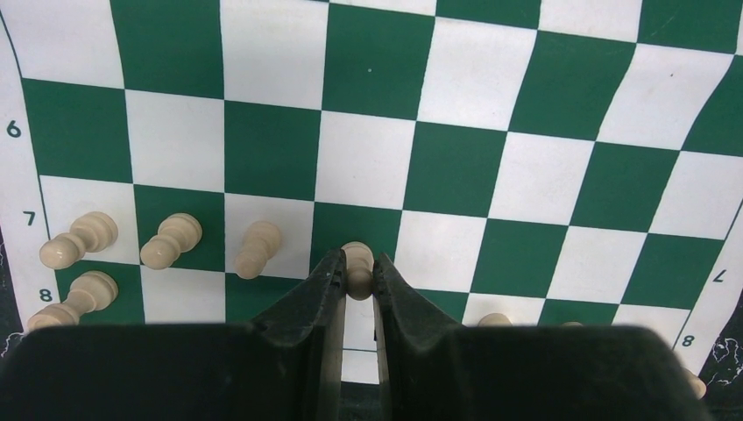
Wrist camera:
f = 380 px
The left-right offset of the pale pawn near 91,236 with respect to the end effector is 4 in to the left.
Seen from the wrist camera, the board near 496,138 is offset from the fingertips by 2 in to the right.
